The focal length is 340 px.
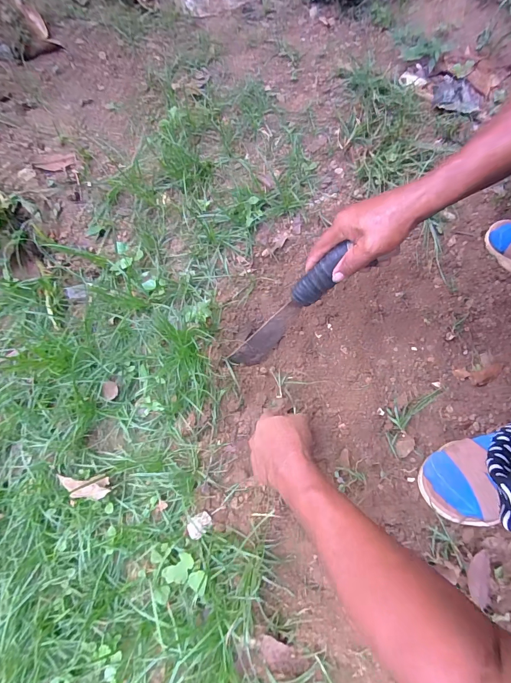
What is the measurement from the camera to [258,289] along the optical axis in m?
0.543

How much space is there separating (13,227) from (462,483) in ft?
2.529

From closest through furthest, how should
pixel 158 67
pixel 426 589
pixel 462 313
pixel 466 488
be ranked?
pixel 426 589 → pixel 466 488 → pixel 462 313 → pixel 158 67

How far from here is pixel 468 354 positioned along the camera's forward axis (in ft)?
1.597

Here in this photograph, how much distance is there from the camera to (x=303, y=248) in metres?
0.549

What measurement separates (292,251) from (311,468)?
34.0 cm

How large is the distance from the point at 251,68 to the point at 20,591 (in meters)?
0.940

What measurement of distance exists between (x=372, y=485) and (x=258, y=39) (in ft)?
3.012

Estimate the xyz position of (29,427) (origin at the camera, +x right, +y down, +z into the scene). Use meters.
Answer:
(-0.295, 0.115, 0.520)

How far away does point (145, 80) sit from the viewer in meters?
0.717

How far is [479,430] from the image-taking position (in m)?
0.451

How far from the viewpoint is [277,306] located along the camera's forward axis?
548mm

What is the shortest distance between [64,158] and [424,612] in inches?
31.32

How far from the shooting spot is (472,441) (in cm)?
42.4

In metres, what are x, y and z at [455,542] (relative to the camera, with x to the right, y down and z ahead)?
(0.261, 0.255, 0.411)

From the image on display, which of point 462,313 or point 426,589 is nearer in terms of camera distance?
point 426,589

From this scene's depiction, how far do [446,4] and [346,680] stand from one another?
3.944 ft

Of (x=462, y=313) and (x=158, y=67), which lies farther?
(x=158, y=67)

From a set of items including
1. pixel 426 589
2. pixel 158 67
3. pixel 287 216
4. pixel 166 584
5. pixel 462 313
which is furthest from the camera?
pixel 158 67

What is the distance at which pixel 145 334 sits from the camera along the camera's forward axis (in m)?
0.536

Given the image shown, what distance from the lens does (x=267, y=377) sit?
1.662 feet

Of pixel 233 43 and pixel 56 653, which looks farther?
pixel 233 43

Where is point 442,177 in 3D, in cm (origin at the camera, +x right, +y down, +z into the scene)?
(17.9, -15.4, 29.4)
